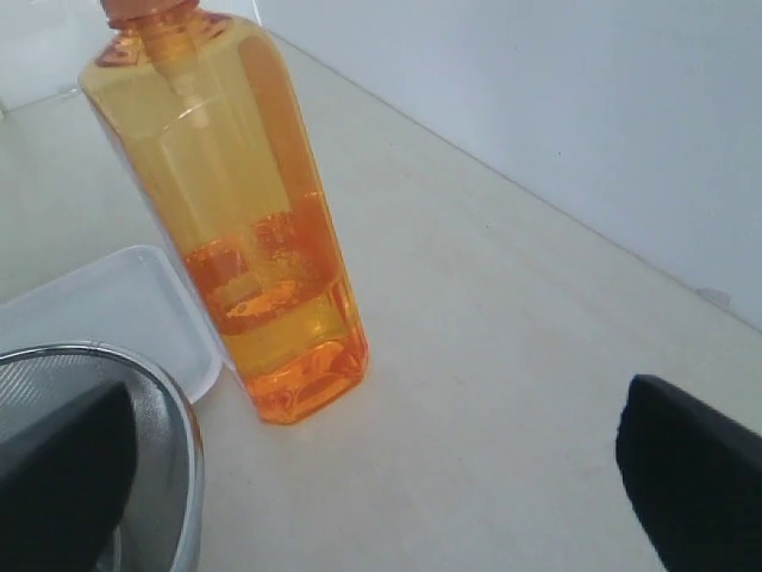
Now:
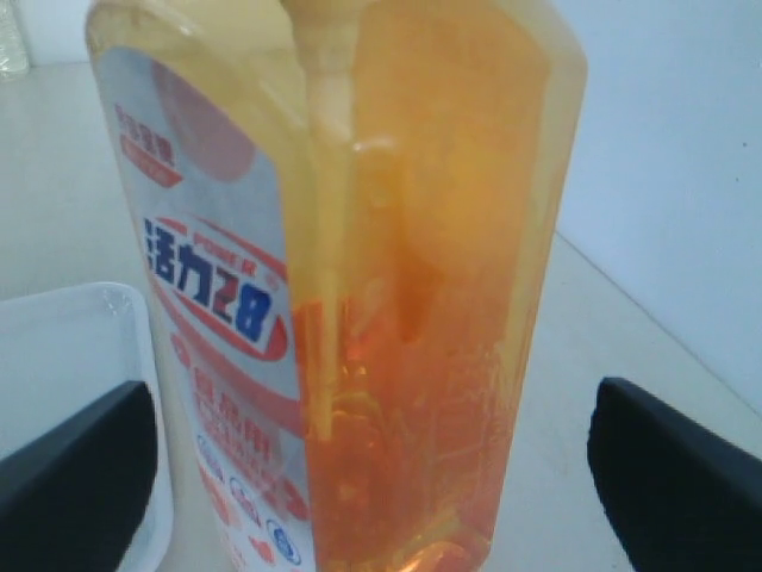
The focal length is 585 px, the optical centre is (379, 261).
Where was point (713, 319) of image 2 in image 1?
[535, 164]
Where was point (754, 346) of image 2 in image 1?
[557, 173]
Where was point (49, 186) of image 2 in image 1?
[63, 197]
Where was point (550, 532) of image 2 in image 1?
[442, 305]
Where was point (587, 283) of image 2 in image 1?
[466, 166]
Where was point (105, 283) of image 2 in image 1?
[132, 246]
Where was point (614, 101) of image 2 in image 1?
[448, 34]
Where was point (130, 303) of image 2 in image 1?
[153, 254]
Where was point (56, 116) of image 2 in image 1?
[44, 146]
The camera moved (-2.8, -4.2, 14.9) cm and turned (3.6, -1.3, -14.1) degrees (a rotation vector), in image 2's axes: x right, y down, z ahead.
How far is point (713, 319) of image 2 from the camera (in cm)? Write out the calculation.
Match in image 1: (535, 164)
Lens distortion: small
Without the rotation = (535, 164) rotated by (-3.6, 1.3, 14.1) degrees = (563, 243)
Disparity in x = 563 − 713 = -150 px
Pixels from centre = 563 − 379 = 184 px
Depth = (focal length × move right − pixels from centre × move ahead) ÷ disparity = (585 × (-2.8) − 184 × 14.9) ÷ (-150) = (-1638 − 2741.6) ÷ (-150) = -4379.6 ÷ (-150) = 29.2 cm
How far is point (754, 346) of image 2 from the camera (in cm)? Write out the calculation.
Match in image 1: (557, 173)
Lens distortion: small
Without the rotation = (557, 173) rotated by (-3.6, 1.3, 14.1) degrees = (582, 257)
Disparity in x = 582 − 754 = -172 px
Pixels from centre = 582 − 379 = 203 px
Depth = (focal length × move right − pixels from centre × move ahead) ÷ disparity = (585 × (-2.8) − 203 × 14.9) ÷ (-172) = (-1638 − 3024.7) ÷ (-172) = -4662.7 ÷ (-172) = 27.1 cm
